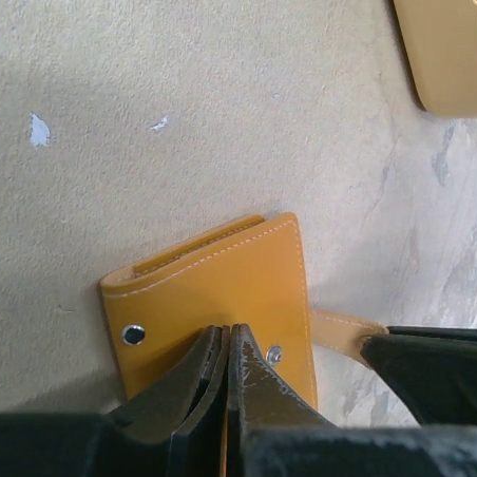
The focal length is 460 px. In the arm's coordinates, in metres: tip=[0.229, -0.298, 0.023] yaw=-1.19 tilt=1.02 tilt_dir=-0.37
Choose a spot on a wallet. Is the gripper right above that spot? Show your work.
Wallet: pixel (221, 286)
Where the gripper would land: (195, 324)
Gap right in the image ~ 0.002 m
Gap up in the image ~ 0.014 m
Image right, in the arm's axes = (cos(yaw), sin(yaw)) = (cos(-1.19), sin(-1.19)) = (0.372, -0.928)
Image up, in the arm's axes = (-sin(yaw), cos(yaw)) = (0.928, 0.372)
Move = gap right * image right + gap up * image up = 0.002 * (0.372, -0.928) + 0.014 * (0.928, 0.372) = (0.014, 0.003) m
Target = tip + move = (0.229, -0.298) + (0.014, 0.003) = (0.243, -0.295) m
Distance to move = sqrt(0.014**2 + 0.003**2) = 0.014 m
Lined up (within 0.02 m)? 0.014 < 0.02, so yes
